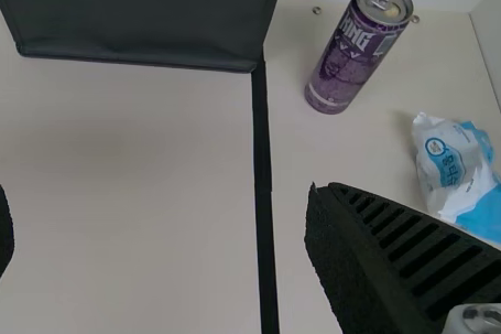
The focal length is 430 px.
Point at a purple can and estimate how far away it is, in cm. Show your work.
Location: (359, 47)
Edge pixels: (335, 32), (378, 64)
Apparent size = √((378 - 335)² + (64 - 32)²) = 54 px
Actual size ≈ 5.4 cm
Depth = focal length · actual size / apparent size = 430 · 5.4 / 54 = 43.0 cm
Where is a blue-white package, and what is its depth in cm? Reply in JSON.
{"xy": [465, 176], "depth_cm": 43.5}
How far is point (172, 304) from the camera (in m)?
0.42
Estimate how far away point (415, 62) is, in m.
0.57
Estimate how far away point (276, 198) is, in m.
0.47
